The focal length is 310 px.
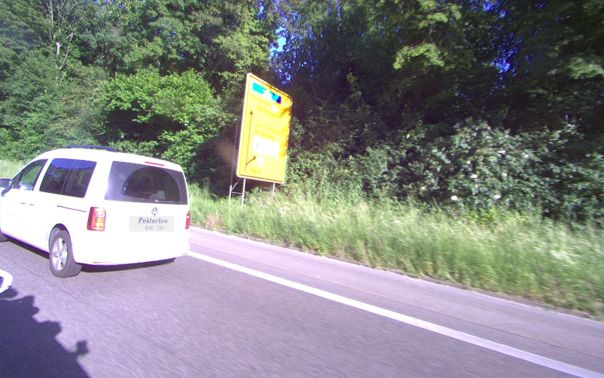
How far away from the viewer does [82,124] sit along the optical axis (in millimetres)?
22730

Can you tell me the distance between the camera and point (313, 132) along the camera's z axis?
50.8ft

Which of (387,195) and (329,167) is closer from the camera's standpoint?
(387,195)

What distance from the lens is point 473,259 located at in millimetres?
7070

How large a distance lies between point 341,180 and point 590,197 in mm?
8117

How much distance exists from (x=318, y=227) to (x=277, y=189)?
750 centimetres

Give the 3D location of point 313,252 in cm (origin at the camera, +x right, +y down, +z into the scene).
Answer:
(28, 149, 873)

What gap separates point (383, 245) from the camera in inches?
314

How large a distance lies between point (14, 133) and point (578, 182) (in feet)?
148

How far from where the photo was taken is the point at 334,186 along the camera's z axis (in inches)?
555

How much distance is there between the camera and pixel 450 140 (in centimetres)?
1101

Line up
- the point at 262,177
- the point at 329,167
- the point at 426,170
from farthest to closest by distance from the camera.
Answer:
the point at 329,167
the point at 262,177
the point at 426,170

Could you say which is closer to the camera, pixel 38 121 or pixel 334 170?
pixel 334 170

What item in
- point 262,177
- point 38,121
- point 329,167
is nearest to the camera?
point 262,177

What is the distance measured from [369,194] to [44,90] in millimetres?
31579

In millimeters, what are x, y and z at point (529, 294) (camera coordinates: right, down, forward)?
(4535, 1867, 6226)

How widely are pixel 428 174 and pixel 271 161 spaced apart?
661 centimetres

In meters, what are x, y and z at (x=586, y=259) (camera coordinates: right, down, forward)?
(6.02, 1.27, 6.60)

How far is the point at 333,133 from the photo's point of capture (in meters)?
14.8

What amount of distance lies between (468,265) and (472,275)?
0.26 meters

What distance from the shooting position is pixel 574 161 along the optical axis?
9600mm

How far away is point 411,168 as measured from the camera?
1250 centimetres

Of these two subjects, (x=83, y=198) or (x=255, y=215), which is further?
(x=255, y=215)
